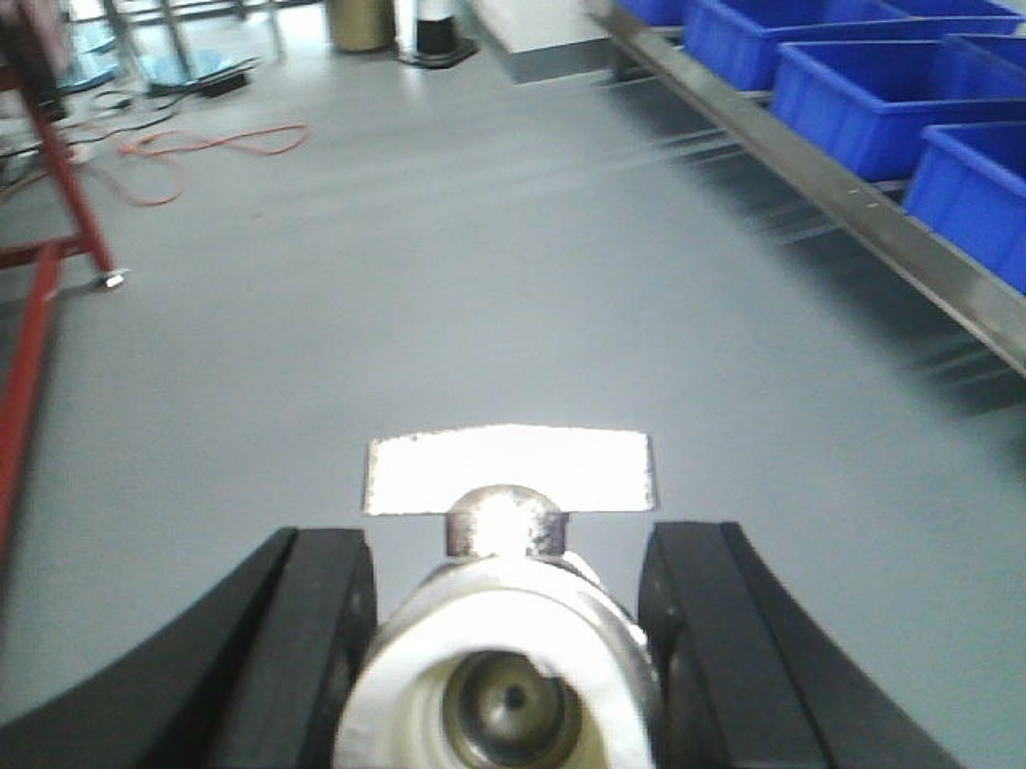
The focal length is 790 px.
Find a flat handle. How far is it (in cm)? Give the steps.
Location: (510, 468)
Opposite edges: (367, 471), (651, 467)
Apparent size = √((651 − 367)² + (471 − 467)²) = 284 px
True size ≈ 5.5 cm
Distance = focal length × true size ÷ apparent size = 790 × 5.5 ÷ 284 = 15.3 cm
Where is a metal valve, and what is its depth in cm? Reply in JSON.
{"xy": [500, 664], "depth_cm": 10.9}
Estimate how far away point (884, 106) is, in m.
1.46
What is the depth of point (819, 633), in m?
0.09
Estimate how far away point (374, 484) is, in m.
0.15
